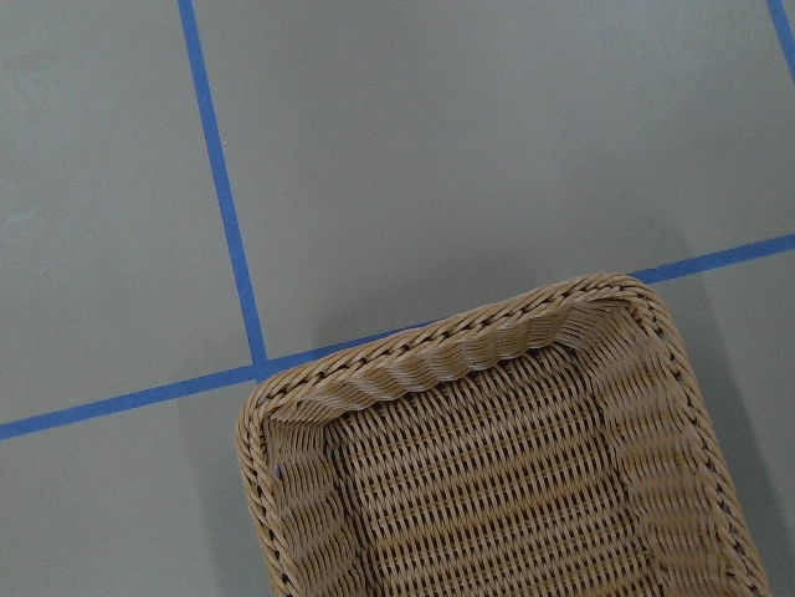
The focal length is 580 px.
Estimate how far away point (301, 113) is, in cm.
40.8
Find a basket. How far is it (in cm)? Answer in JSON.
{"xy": [517, 447], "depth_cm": 35.8}
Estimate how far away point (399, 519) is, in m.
0.359
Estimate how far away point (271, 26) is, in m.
0.416
